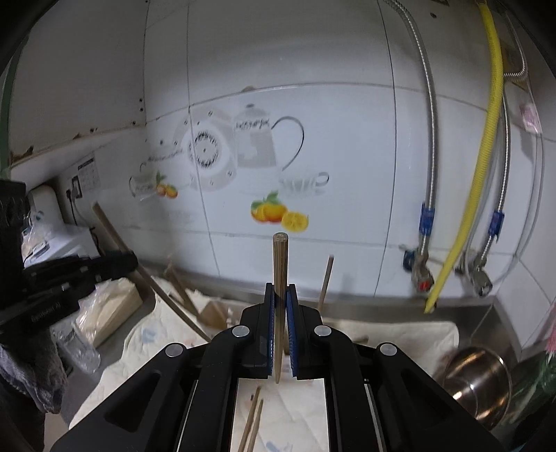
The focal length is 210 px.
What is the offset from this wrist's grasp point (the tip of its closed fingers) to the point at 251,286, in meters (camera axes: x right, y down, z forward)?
(-0.054, 0.067, 0.303)

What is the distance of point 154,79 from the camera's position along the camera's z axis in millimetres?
285

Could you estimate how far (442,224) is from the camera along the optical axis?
0.270 m

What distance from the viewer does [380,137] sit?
0.249 metres

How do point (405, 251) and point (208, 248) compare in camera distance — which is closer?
point (405, 251)

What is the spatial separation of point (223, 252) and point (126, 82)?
0.422 metres

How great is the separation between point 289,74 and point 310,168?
147 millimetres

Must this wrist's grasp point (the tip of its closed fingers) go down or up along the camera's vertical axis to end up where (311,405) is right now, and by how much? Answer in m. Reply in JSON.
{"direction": "down", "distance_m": 0.257}

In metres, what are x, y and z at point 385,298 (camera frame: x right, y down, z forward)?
(0.205, 0.118, 0.358)

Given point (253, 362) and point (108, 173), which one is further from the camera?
point (108, 173)

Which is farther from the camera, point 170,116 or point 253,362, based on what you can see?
point 170,116

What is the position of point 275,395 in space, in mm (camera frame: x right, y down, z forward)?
(-4, 285, 308)

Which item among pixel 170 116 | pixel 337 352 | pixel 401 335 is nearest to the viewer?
pixel 337 352

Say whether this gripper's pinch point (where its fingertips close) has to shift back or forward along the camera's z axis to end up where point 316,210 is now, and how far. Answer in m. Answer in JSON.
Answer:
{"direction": "forward", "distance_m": 0.201}

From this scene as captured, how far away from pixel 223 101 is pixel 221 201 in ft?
0.581

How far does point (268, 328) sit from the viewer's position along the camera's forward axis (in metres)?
0.083

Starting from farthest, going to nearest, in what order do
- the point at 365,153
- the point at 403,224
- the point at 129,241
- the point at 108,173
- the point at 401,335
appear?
1. the point at 129,241
2. the point at 108,173
3. the point at 401,335
4. the point at 403,224
5. the point at 365,153

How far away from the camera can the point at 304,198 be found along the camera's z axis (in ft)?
1.070

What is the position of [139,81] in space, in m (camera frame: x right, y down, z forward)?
(-0.284, -0.318, 0.282)

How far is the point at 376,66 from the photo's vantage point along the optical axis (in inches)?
7.90

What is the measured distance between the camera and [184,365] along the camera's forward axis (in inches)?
2.37

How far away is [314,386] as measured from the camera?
1.042 feet

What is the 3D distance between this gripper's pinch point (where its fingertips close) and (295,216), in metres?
0.229

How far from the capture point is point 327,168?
0.294 metres

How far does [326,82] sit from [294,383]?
1.623 feet

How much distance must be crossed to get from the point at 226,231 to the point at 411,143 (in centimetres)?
35.2

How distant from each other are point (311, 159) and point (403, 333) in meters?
0.370
